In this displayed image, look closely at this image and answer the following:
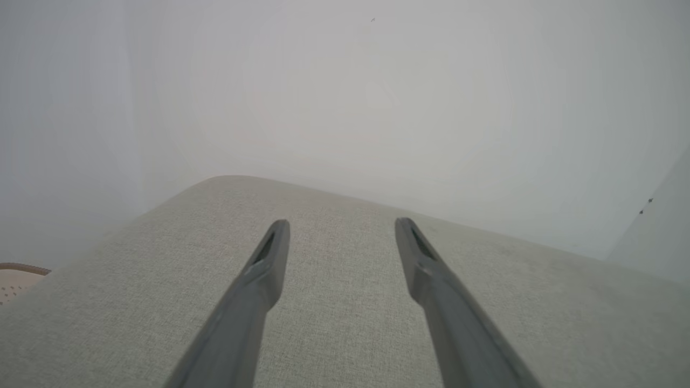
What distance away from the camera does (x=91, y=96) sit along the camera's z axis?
0.561 meters

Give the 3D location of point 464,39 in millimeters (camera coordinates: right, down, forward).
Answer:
(243, -291, 523)

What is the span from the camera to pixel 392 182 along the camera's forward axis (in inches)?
26.34

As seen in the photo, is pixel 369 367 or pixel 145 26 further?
pixel 145 26

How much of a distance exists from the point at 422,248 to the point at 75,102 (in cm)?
77.1

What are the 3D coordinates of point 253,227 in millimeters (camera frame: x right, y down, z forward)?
(-127, 61, 367)

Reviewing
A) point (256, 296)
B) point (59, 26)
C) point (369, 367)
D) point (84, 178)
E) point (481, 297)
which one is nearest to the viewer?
point (256, 296)

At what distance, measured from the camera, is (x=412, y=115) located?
59.7cm

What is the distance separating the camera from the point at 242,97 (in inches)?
23.95

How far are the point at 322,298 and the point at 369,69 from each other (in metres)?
0.471

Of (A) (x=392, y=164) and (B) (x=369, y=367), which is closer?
(B) (x=369, y=367)

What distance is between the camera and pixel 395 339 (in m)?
0.248

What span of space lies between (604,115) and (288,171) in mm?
746

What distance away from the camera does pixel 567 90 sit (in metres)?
0.548

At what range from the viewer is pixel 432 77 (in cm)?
55.9

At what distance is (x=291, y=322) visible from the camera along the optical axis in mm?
249

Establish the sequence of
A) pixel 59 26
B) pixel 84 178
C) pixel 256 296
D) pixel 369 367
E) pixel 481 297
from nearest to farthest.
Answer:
1. pixel 256 296
2. pixel 369 367
3. pixel 481 297
4. pixel 59 26
5. pixel 84 178

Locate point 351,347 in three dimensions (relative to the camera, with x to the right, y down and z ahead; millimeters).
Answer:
(6, 149, 236)

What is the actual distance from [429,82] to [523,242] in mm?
363

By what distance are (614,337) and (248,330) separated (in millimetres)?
422

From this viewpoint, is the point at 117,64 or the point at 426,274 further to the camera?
the point at 117,64

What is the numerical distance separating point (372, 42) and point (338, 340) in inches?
20.95

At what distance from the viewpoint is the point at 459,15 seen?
50.5cm
